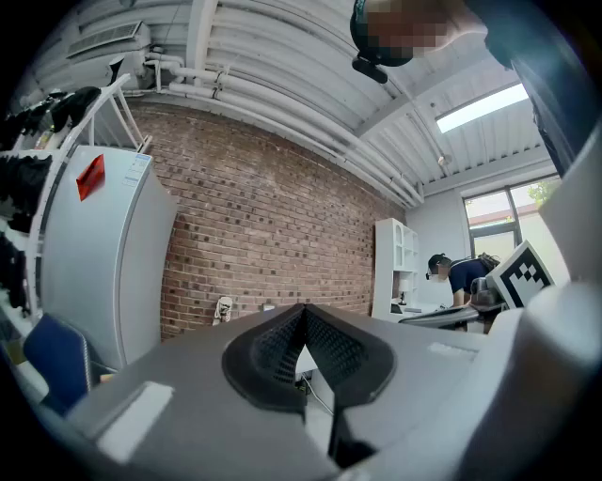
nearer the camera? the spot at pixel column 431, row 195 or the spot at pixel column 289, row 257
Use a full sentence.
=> Comparing the spot at pixel column 431, row 195 with the spot at pixel column 289, row 257, the nearer to the camera is the spot at pixel column 289, row 257.
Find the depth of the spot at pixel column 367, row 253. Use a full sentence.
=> From where the picture was taken, the spot at pixel column 367, row 253 is about 5.5 ft away.
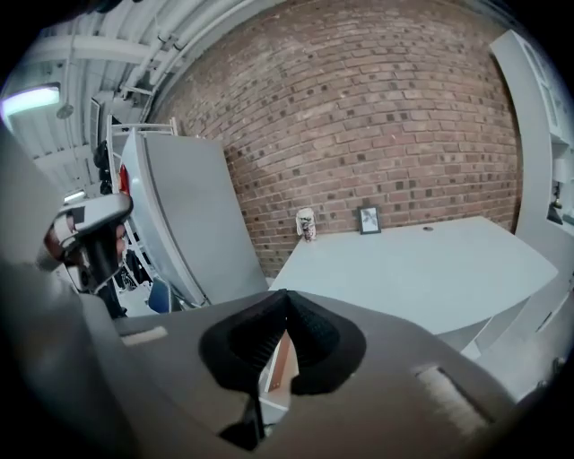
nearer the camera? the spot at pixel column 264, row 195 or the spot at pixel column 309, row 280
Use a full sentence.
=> Comparing the spot at pixel column 264, row 195 with the spot at pixel column 309, row 280, the nearer to the camera is the spot at pixel column 309, row 280.
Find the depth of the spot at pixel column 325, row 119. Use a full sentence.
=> From where the picture was taken, the spot at pixel column 325, row 119 is about 1.8 ft away.
